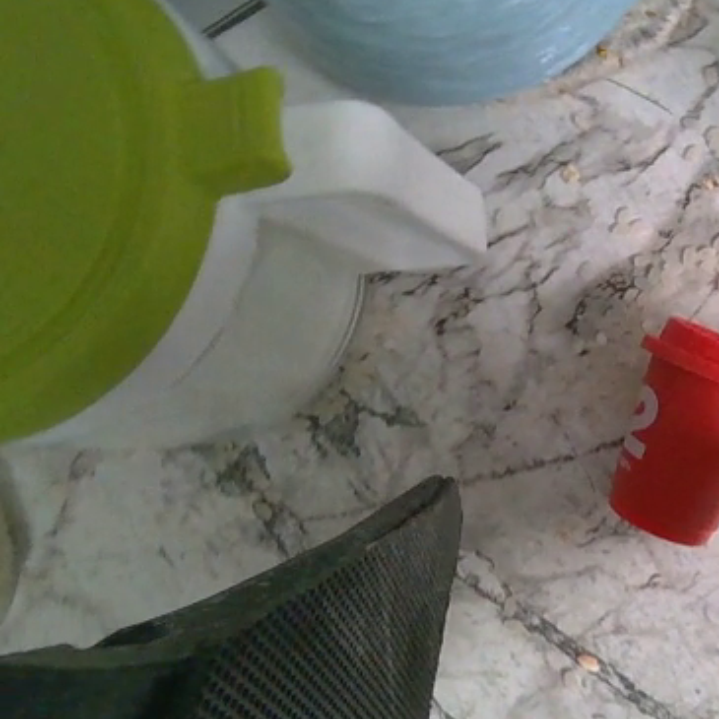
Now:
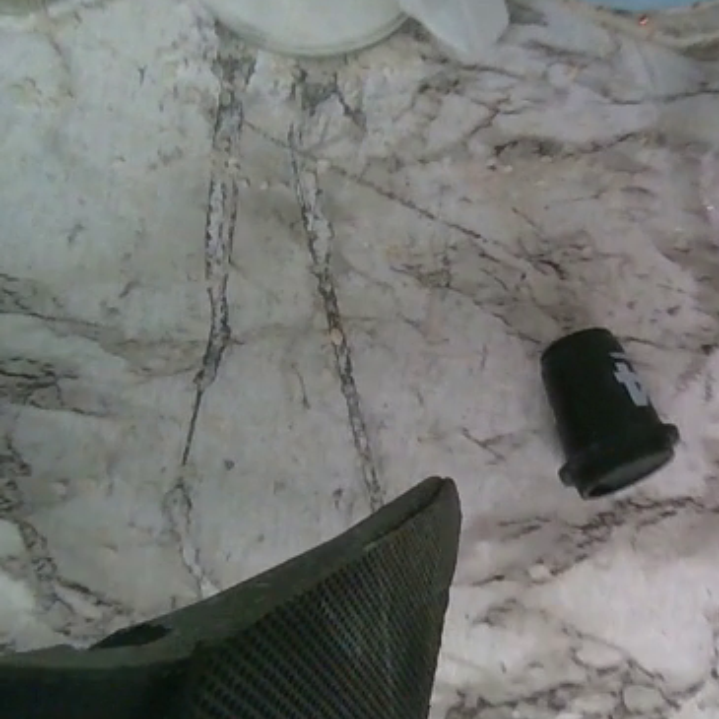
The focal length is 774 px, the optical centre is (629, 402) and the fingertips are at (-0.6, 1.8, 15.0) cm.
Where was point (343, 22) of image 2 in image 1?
[313, 341]
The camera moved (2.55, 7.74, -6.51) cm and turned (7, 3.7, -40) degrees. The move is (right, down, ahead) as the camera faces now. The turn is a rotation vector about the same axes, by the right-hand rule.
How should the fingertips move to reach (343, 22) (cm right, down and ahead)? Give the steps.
Same point in image 1: (313, 341)
Lens distortion: small
Without the rotation = (313, 341) rotated by (-7, -3.7, 40) degrees = (347, 221)
Parallax in y = 221 - 22 = 199 px
Pixels from centre = 221 - 402 = -181 px
Depth = (focal length * move down - pixels from centre * move ahead) / parallax = (774 * 7.74 - (-181) * (-6.51)) / 199 = (5990.76 - 1178.31) / 199 = 4812.45 / 199 = 24.2 cm
Right of the camera = (x - centre x) * depth / focal length = (343 - 629) * 24.2 / 774 = -8.9 cm
Down from the camera = (y - centre y) * depth / focal length = (22 - 402) * 24.2 / 774 = -11.9 cm
From the fingertips = (right, down, depth) - fingertips = (-8.9, -11.9, 24.2) - (-0.6, 1.8, 15.0) = (-8.3, -13.7, 9.2) cm
Between the fingers? no
